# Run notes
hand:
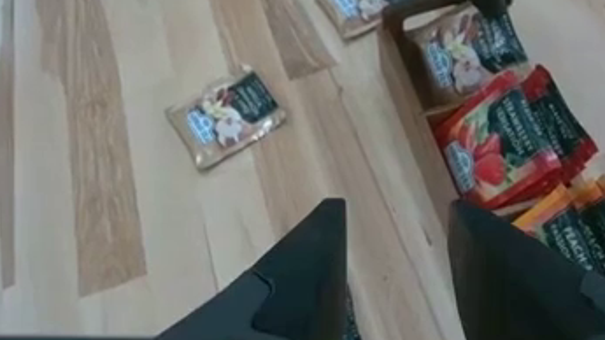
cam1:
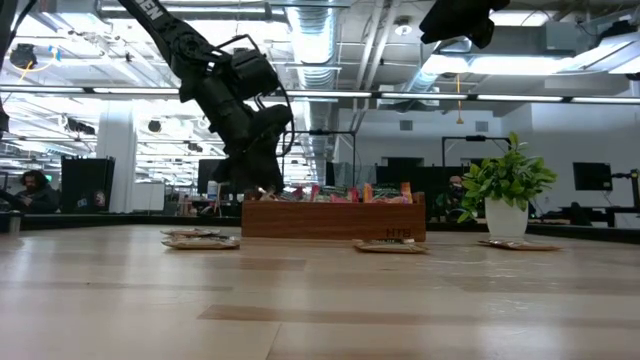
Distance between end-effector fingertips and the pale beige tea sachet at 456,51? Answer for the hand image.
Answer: roughly 28.9 centimeters
